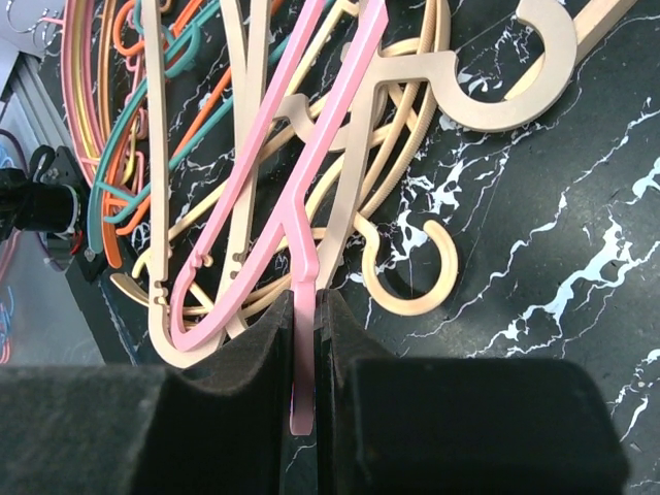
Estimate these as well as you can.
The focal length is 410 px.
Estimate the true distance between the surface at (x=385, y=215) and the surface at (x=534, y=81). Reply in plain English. 0.126 m
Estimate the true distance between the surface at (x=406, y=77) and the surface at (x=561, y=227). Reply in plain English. 0.135 m
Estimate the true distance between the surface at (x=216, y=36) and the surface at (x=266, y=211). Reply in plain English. 0.194 m
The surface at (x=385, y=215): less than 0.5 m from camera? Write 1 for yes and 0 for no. 1
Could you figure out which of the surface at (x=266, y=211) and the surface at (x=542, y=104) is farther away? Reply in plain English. Looks like the surface at (x=266, y=211).
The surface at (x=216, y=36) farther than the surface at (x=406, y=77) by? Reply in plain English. Depth difference is 0.139 m.
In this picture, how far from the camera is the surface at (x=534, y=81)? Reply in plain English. About 0.223 m from the camera.
